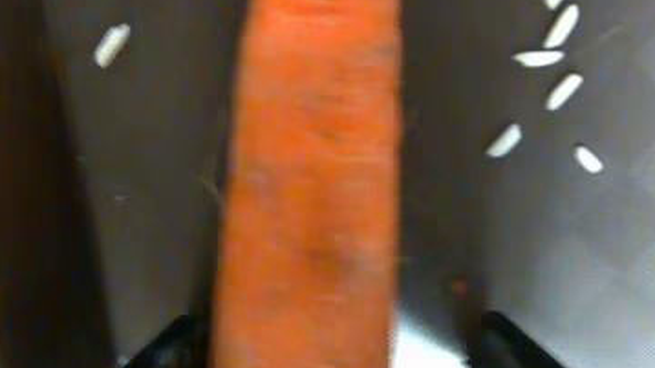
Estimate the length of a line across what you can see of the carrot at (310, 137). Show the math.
Actual size ≈ 2.1 cm
Edge pixels: (232, 135), (397, 140)
Apparent size = √((397 − 232)² + (140 − 135)²) = 165 px
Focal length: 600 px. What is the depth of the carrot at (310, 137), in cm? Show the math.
Depth = focal length × actual size / apparent size = 600 × 2.1 / 165 = 7.6 cm
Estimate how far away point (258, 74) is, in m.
0.07
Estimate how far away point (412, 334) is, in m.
0.10
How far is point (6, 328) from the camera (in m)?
0.09
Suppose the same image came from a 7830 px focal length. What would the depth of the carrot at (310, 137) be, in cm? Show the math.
Depth = focal length × actual size / apparent size = 7830 × 2.1 / 165 = 99.7 cm
